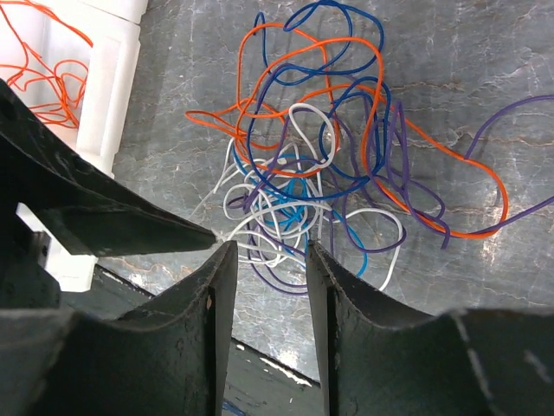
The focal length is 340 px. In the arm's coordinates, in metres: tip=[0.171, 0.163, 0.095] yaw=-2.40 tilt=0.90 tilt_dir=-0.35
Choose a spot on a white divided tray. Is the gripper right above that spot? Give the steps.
White divided tray: pixel (110, 22)
Spot straight below the gripper: (335, 223)
Offset right in the picture ≈ -0.153 m
Offset up in the picture ≈ 0.141 m
Picture right, in the arm's axes = (cos(yaw), sin(yaw)) = (cos(-2.40), sin(-2.40)) = (-0.737, -0.675)
Picture up, in the arm's axes = (-sin(yaw), cos(yaw)) = (0.675, -0.737)
Move = offset right × picture right + offset up × picture up = -0.153 × (-0.737, -0.675) + 0.141 × (0.675, -0.737) = (0.208, -0.001) m
New position = tip + move = (0.171, 0.163) + (0.208, -0.001) = (0.379, 0.162) m
Distance to move = √(0.208² + (-0.001)²) = 0.208 m
Lined up (within 0.02 m)? 0.208 ≥ 0.02, so no
